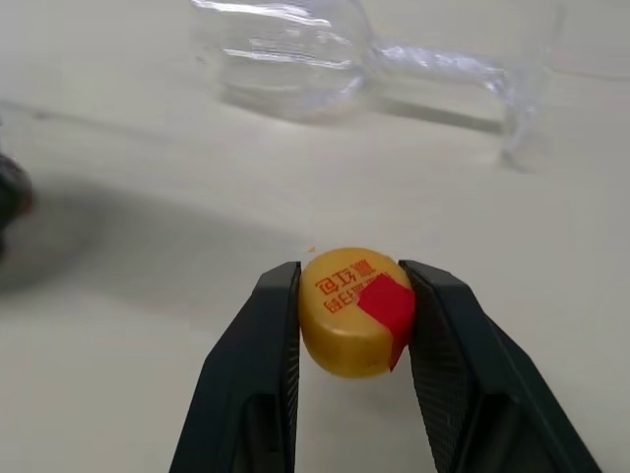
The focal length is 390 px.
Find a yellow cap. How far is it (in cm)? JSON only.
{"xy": [349, 310], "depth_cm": 8.0}
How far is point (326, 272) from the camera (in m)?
0.09
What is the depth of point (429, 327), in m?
0.08
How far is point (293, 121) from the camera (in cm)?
21.7
